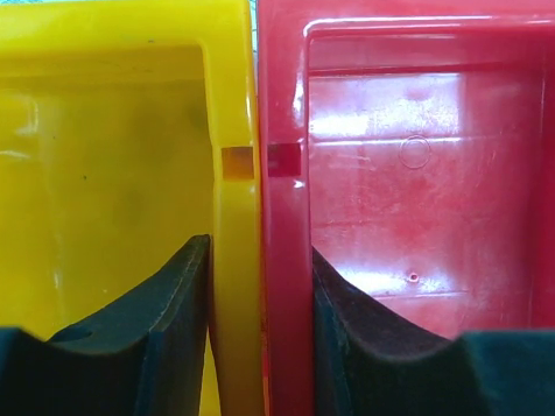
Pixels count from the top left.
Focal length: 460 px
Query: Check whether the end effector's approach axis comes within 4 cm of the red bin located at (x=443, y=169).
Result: nope
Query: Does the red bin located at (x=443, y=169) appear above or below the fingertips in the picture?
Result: above
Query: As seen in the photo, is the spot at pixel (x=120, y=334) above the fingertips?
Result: nope
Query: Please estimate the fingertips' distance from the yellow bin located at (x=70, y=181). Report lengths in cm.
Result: 7.4 cm
